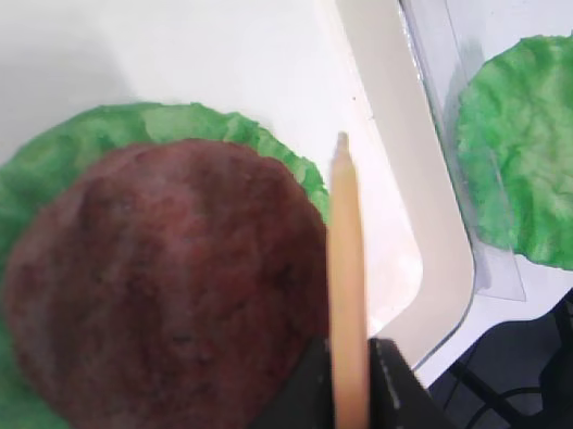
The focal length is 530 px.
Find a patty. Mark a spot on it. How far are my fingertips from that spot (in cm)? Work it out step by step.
Where the fingertips would meet: pixel (352, 360), depth ~ 12.1 cm
Patty: pixel (163, 315), depth ~ 13.6 cm
Ahead = object depth - fingertip depth = 13.6 - 12.1 = 1.5 cm
Right of the fingertips ~ -4.8 cm
Down from the fingertips ~ -0.8 cm
Distance = sqrt(ahead**2 + right**2 + down**2) = sqrt(1.5**2 + (-4.8)**2 + (-0.8)**2) = 5.1 cm
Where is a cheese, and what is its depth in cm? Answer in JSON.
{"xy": [347, 294], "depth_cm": 8.9}
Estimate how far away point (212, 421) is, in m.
0.147
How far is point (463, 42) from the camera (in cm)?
26.2
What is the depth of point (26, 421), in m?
0.138
